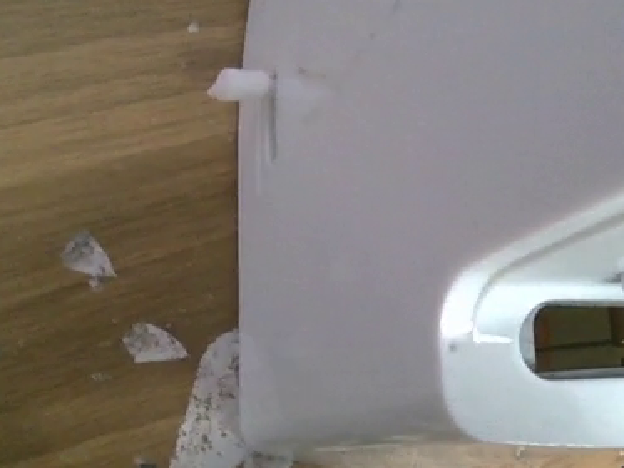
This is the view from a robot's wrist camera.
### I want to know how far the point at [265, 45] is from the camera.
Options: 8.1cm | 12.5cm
12.5cm

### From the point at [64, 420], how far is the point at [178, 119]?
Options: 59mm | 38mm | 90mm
59mm

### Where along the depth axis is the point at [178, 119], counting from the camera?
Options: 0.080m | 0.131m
0.131m

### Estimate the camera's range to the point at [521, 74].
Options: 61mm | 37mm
61mm

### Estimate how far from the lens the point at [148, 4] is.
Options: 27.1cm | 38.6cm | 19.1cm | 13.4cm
13.4cm

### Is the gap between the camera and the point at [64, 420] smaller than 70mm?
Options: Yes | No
No

